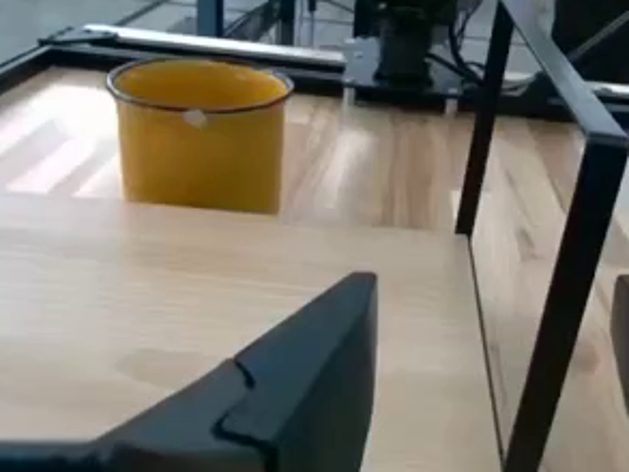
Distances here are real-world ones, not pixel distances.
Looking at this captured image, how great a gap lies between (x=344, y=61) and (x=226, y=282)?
0.54 meters

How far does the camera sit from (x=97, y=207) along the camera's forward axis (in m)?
0.40

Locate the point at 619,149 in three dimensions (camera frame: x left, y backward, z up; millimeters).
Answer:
(-71, -153, 20)

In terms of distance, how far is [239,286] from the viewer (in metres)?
0.33

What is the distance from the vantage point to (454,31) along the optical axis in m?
0.73

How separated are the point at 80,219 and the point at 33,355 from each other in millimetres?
113

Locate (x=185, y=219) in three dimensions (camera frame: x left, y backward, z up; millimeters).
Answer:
(67, -394, 9)

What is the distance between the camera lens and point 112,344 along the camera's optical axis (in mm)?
288

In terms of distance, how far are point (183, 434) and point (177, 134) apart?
0.36 m

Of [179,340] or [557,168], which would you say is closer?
[179,340]

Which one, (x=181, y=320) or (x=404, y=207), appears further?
(x=404, y=207)

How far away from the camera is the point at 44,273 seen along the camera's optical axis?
0.33 meters

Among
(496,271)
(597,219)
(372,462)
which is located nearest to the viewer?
(597,219)

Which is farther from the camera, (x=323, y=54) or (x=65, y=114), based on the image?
(x=323, y=54)

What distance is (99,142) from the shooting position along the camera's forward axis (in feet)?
2.00

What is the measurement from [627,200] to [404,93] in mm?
278

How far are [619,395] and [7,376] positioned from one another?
0.26m

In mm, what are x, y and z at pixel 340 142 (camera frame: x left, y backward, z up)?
(-25, -634, 85)

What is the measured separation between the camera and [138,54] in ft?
2.65

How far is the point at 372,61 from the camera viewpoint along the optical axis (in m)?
0.78

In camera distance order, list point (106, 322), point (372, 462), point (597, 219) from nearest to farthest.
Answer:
point (597, 219), point (372, 462), point (106, 322)

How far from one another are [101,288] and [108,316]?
0.071 feet

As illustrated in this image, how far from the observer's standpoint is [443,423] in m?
0.25
